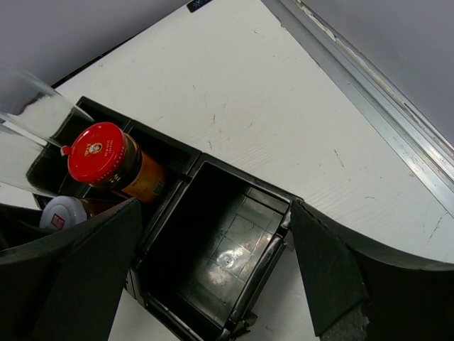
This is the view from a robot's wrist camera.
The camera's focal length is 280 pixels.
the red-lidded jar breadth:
0.06 m
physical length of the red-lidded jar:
0.10 m
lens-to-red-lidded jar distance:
0.26 m
